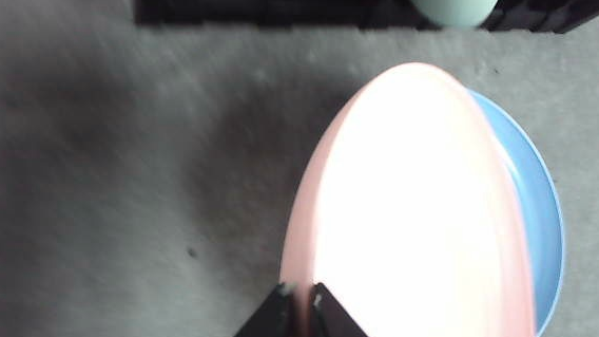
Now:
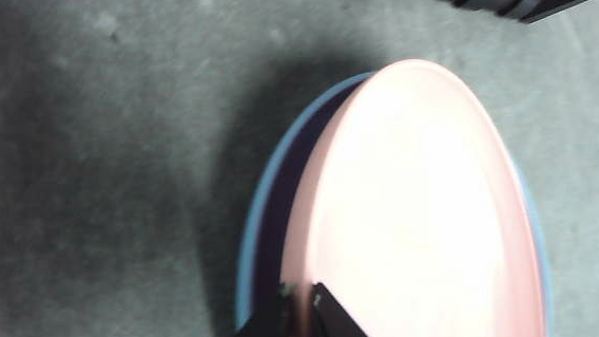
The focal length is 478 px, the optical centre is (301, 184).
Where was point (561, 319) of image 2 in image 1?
[596, 264]
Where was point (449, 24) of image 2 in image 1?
[485, 44]
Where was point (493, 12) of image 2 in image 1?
[525, 29]
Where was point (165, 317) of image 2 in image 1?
hidden
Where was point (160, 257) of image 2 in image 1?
[292, 195]
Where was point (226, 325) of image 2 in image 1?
hidden
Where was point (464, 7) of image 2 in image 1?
[498, 30]
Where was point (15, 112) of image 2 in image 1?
[223, 123]
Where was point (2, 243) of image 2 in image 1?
[222, 183]
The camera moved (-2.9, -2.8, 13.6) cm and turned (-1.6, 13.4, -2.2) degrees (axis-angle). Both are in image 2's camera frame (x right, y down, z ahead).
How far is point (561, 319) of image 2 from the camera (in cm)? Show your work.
Same point in image 1: (596, 264)
Lens distortion: small
Corrected for the turn = (596, 264) rotated by (1.6, -13.4, 2.2) degrees = (455, 251)
Parallax in x = 455 - 561 = -106 px
Pixels from centre = 455 - 301 = 154 px
Depth = (focal length * move right - pixels from centre * move ahead) / parallax = (478 * (-2.9) - 154 * 13.6) / (-106) = (-1386.2 - 2094.4) / (-106) = -3480.6 / (-106) = 32.8 cm
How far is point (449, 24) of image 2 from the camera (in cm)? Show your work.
Same point in image 1: (485, 44)
Lens distortion: small
Corrected for the turn = (485, 44) rotated by (1.6, -13.4, 2.2) degrees = (371, 43)
Parallax in x = 371 - 449 = -78 px
Pixels from centre = 371 - 301 = 70 px
Depth = (focal length * move right - pixels from centre * move ahead) / parallax = (478 * (-2.9) - 70 * 13.6) / (-78) = (-1386.2 - 952) / (-78) = -2338.2 / (-78) = 30.0 cm
